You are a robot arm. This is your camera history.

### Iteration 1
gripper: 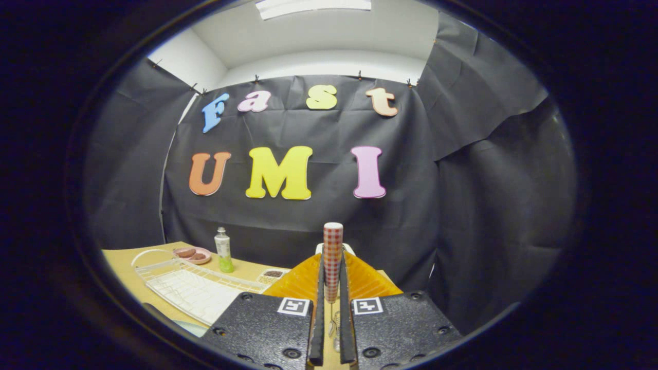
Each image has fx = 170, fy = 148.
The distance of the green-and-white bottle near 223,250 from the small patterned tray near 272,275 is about 22.4 cm.
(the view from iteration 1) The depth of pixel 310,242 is 75.0 cm.
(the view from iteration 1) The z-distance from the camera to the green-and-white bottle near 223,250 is 48.5 cm.

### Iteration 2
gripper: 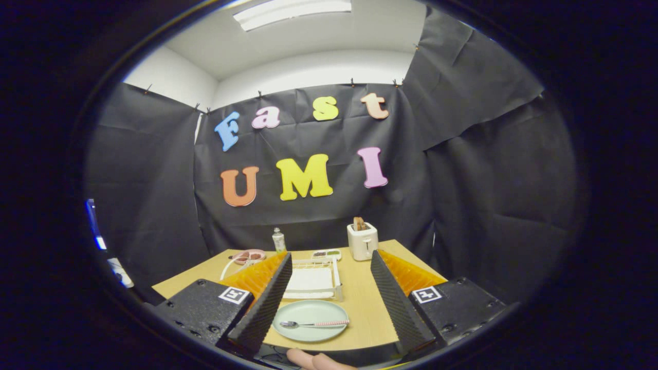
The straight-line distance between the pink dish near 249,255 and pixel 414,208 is 111.9 cm.
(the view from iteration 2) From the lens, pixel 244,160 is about 107.2 cm away.
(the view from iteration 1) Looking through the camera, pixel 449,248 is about 61.6 cm away.
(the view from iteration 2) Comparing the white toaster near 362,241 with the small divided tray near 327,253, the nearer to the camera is the white toaster.
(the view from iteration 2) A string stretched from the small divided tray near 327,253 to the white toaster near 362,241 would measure 24.1 cm.
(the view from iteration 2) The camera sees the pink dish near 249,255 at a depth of 80.2 cm.
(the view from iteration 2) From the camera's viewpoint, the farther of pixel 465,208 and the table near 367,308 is pixel 465,208.
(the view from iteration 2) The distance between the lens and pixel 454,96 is 54.4 cm.
